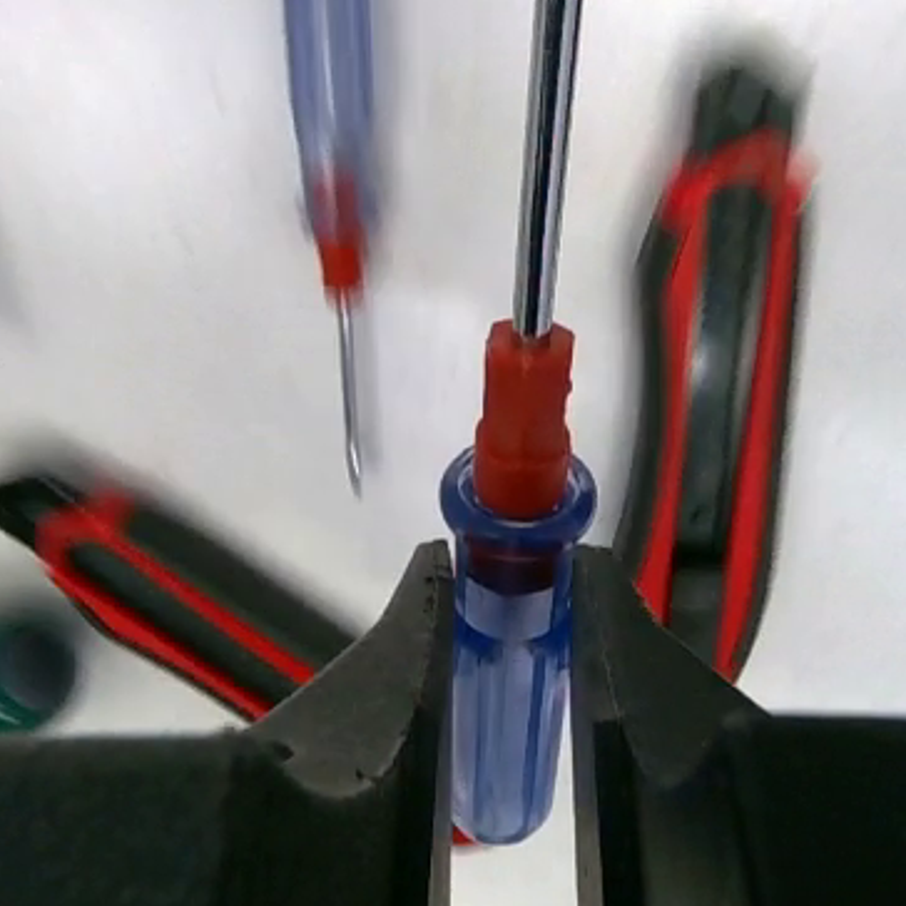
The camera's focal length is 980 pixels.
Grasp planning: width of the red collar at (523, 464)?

Around 1.1 cm across.

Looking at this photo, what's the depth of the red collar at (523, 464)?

Estimated at 12.0 cm.

